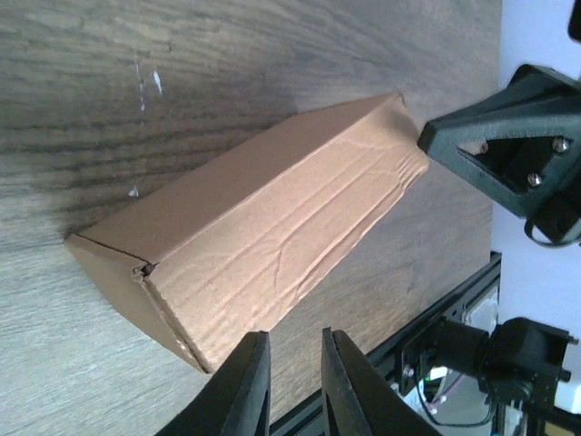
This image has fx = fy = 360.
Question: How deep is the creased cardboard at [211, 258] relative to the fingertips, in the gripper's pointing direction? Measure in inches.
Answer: ~1.5 inches

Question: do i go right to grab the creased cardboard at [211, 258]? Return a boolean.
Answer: false

